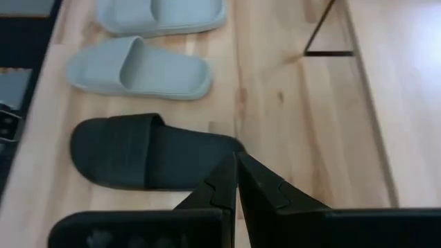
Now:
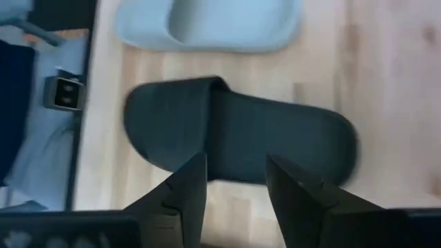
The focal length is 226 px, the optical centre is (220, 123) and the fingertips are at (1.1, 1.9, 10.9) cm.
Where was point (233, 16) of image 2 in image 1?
[167, 74]
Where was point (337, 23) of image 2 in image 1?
[234, 86]
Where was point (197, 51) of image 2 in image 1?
[137, 96]
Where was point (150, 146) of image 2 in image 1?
[98, 167]
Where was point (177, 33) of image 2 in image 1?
[124, 82]
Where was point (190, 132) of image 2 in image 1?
[136, 152]
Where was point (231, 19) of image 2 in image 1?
[165, 76]
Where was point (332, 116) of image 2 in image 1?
[233, 141]
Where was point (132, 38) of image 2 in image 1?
[85, 83]
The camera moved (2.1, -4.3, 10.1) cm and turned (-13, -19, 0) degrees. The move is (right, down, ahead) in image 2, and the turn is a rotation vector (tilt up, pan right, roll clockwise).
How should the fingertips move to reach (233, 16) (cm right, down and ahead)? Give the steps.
Same point in image 1: (167, 74)
Lens distortion: small
Without the rotation = (167, 74) rotated by (13, 19, 0) degrees = (242, 18)
Parallax in x = 242 - 233 = 9 px, too small to triangulate
Depth ~ 26.6 cm
Right of the camera = (x - centre x) * depth / focal length = (233 - 220) * 26.6 / 226 = 1.5 cm
Down from the camera = (y - centre y) * depth / focal length = (16 - 123) * 26.6 / 226 = -12.6 cm
Offset = (right, down, depth) - fingertips = (1.5, -12.6, 26.6) - (1.1, 1.9, 10.9) = (0.4, -14.5, 15.7) cm
Between the fingers? no
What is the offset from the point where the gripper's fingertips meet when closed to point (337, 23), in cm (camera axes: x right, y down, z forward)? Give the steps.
Same point in image 1: (234, 86)
Lens distortion: small, but there's too little parallax to triangulate reliably
Depth ~ 25.0 cm
Right of the camera ~ 13.1 cm
Down from the camera ~ -11.2 cm
Offset = (right, down, depth) - fingertips = (13.1, -11.2, 25.0) - (1.1, 1.9, 10.9) = (12.0, -13.1, 14.1) cm
Between the fingers? no
